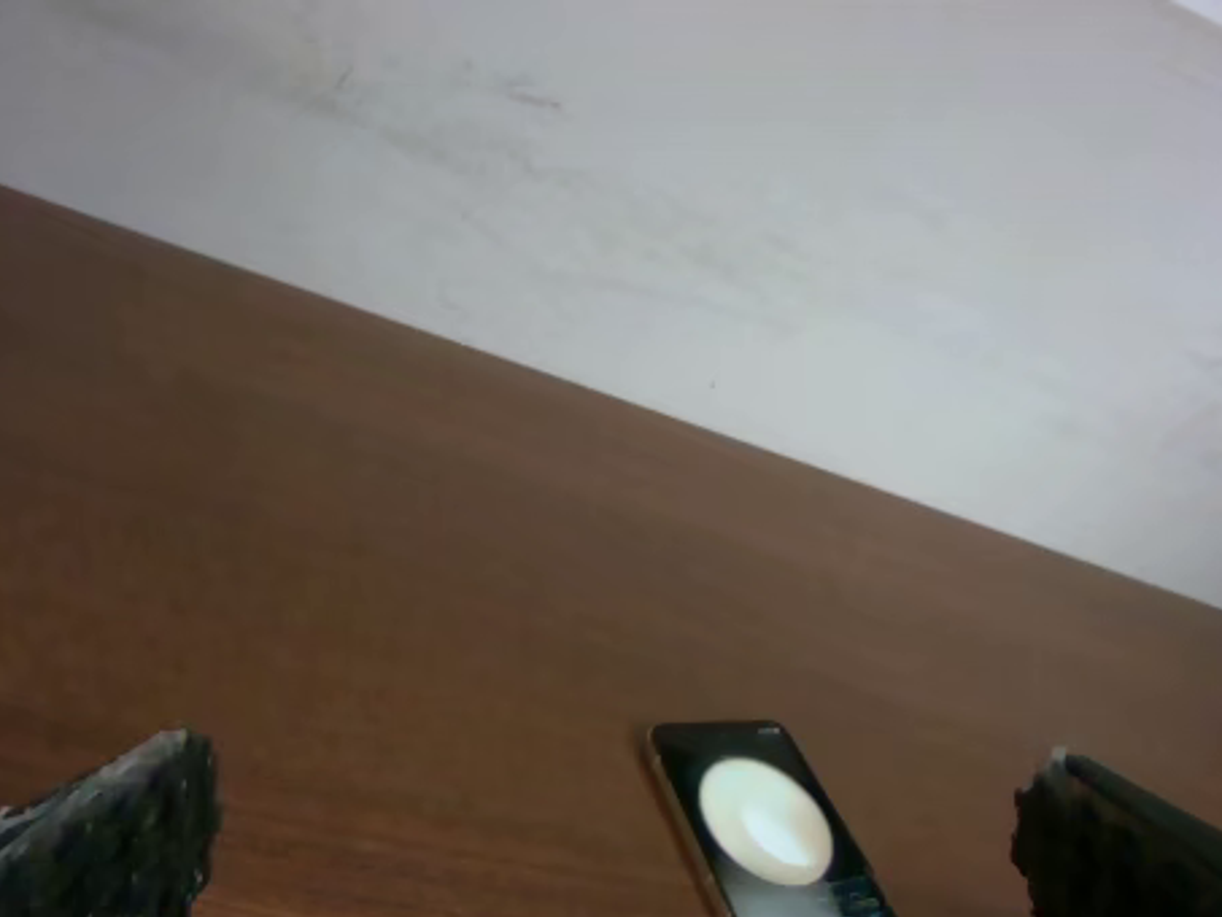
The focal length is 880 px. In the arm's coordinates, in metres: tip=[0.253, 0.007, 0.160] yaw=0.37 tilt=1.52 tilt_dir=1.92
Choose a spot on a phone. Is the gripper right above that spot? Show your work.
Phone: at (805, 915)
Where the gripper would land: below the image
Error right in the image ≈ 0.128 m
Error up in the image ≈ 0.127 m
Image right, in the arm's axes = (cos(yaw), sin(yaw)) = (cos(0.37), sin(0.37)) = (0.932, 0.362)
Image up, in the arm's axes = (-sin(yaw), cos(yaw)) = (-0.362, 0.932)
Move = error right × image right + error up × image up = 0.128 × (0.932, 0.362) + 0.127 × (-0.362, 0.932) = (0.073, 0.165) m
New position = tip + move = (0.253, 0.007) + (0.073, 0.165) = (0.326, 0.172) m
Distance to move = √(0.073² + 0.165²) = 0.180 m
Lined up (within 0.02 m)? 0.180 ≥ 0.02, so no
